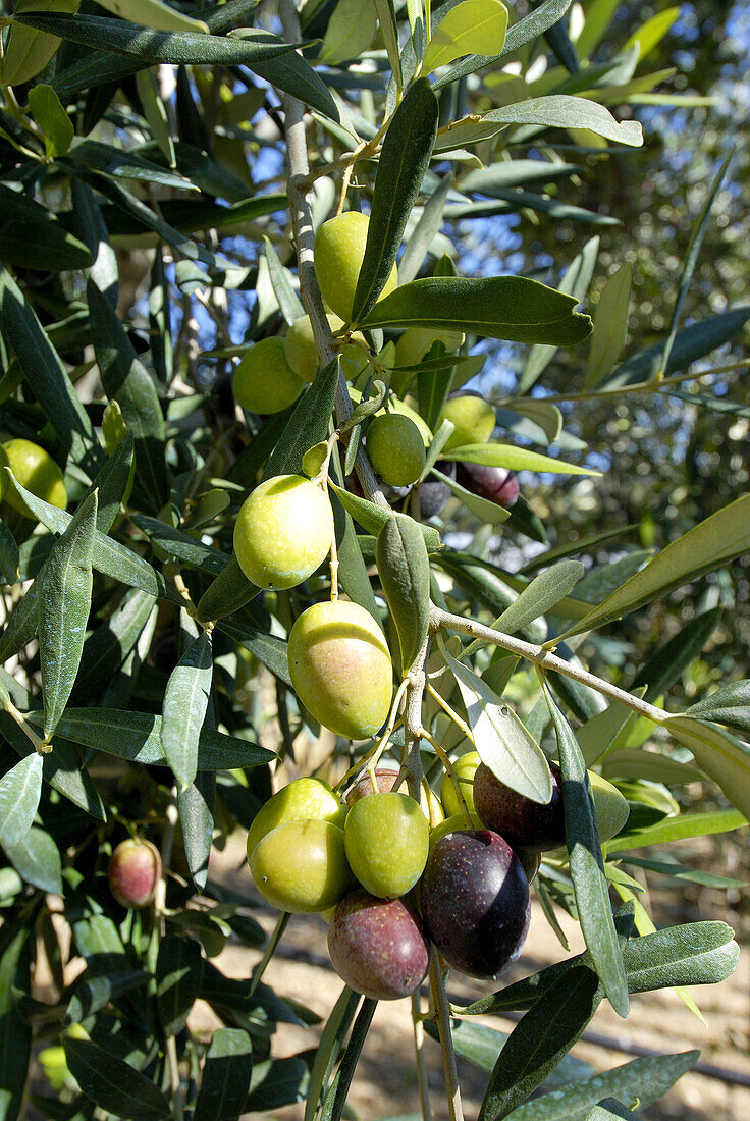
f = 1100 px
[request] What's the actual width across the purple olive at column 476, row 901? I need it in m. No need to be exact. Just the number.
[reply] 0.02
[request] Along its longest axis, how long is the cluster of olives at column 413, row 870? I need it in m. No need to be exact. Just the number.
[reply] 0.06
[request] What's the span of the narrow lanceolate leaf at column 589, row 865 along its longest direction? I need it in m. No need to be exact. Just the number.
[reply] 0.06
